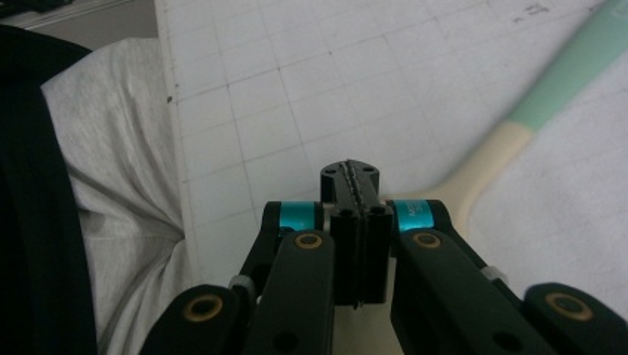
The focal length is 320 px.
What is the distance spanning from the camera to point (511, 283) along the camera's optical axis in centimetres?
10.0

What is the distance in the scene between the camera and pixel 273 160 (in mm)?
125

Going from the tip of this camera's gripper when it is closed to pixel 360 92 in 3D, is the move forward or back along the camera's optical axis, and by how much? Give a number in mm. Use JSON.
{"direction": "forward", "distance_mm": 18}

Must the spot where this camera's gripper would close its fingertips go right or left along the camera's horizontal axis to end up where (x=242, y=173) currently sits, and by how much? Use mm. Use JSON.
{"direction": "left", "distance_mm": 36}

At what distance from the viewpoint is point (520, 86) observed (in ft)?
0.402

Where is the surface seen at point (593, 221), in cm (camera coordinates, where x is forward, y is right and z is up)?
(10.3, 9.0, -1.4)

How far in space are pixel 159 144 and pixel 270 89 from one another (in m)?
0.118

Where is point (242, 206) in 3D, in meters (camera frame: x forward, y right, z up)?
(0.120, -0.026, -0.011)

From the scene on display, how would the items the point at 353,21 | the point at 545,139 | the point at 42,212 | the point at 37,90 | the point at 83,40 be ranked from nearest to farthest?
the point at 545,139, the point at 353,21, the point at 42,212, the point at 37,90, the point at 83,40

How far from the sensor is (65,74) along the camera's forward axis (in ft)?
0.769

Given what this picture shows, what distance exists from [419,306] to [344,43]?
0.379 ft

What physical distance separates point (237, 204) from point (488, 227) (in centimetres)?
8.7

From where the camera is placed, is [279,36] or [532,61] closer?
[532,61]

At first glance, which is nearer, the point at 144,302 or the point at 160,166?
the point at 144,302

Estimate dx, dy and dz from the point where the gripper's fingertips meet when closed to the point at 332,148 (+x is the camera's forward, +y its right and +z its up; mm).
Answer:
(11, -2, 17)

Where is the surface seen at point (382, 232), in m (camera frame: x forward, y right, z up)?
(0.075, 0.016, -0.013)

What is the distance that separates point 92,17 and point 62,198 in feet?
3.745

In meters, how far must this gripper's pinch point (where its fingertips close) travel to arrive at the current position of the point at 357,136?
0.026

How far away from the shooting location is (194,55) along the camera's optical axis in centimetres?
15.0

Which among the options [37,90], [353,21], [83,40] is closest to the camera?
[353,21]

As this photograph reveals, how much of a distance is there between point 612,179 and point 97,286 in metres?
0.254

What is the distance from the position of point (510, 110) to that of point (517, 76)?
1.6 cm

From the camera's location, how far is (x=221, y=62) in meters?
0.146

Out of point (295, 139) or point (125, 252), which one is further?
point (125, 252)

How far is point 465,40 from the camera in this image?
133mm

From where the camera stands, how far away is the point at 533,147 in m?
0.113

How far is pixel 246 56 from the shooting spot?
5.73 inches
